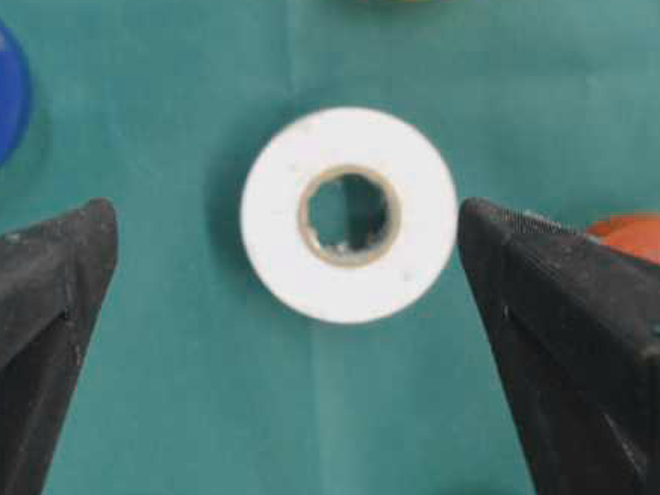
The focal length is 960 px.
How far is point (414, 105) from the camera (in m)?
0.356
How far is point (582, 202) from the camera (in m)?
0.362
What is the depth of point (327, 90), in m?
0.354
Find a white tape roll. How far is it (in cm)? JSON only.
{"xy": [330, 283], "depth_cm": 34.0}
